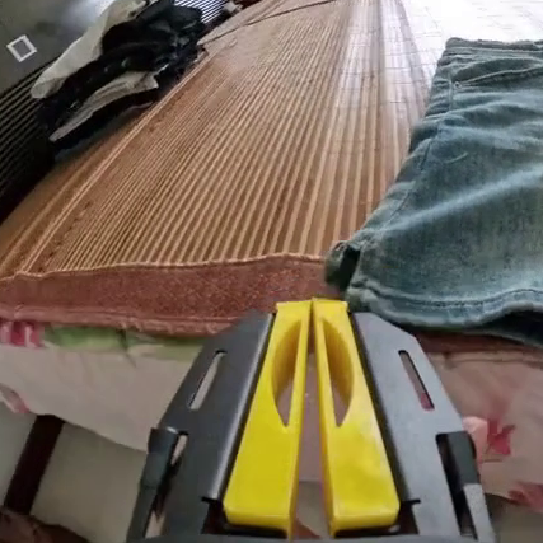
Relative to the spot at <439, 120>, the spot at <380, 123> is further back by 0.08 metres.
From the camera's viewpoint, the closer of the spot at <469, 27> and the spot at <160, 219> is the spot at <160, 219>.
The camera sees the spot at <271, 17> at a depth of 1.56 metres.
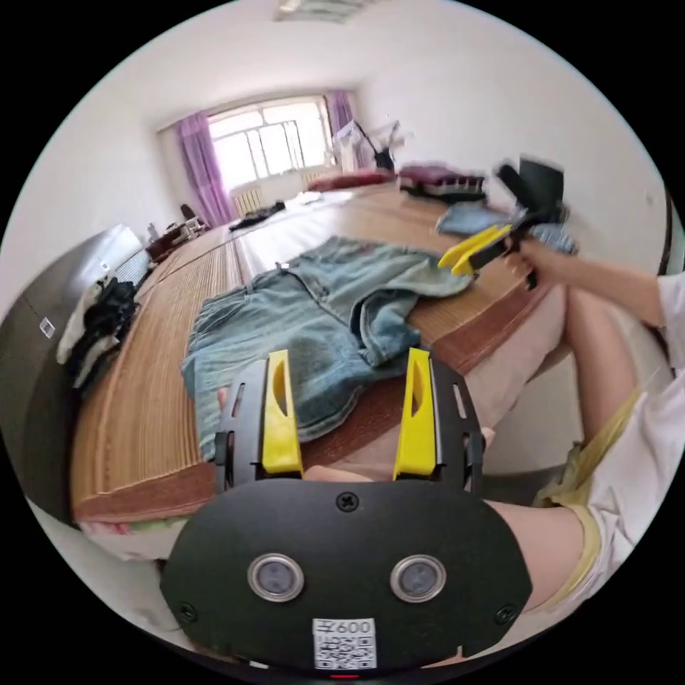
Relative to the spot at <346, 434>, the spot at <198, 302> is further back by 0.43 metres.
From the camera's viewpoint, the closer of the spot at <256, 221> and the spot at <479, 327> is the spot at <479, 327>.
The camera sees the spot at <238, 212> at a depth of 4.91 metres.
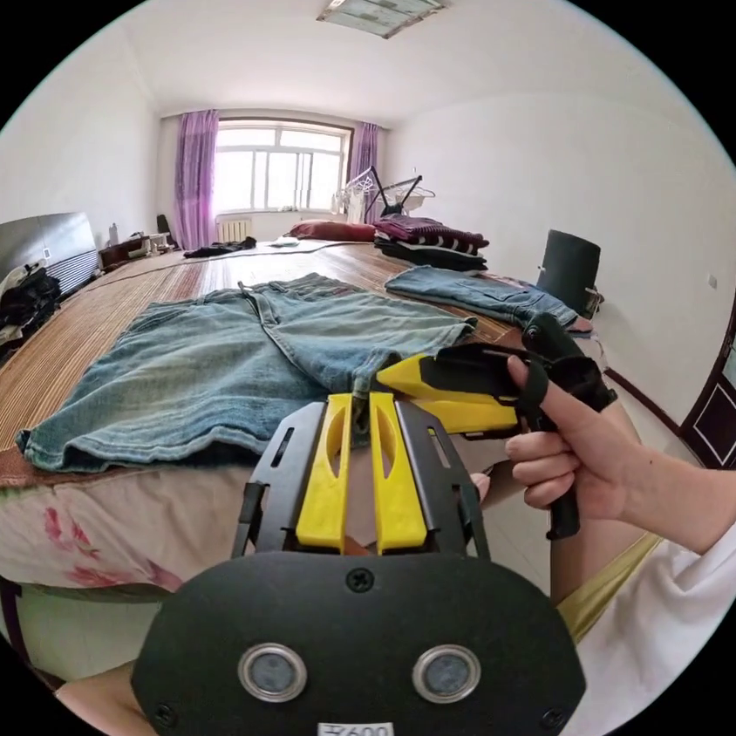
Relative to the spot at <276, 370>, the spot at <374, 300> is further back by 0.36 metres.
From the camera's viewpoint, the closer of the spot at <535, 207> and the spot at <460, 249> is the spot at <460, 249>.
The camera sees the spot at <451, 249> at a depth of 1.44 metres.
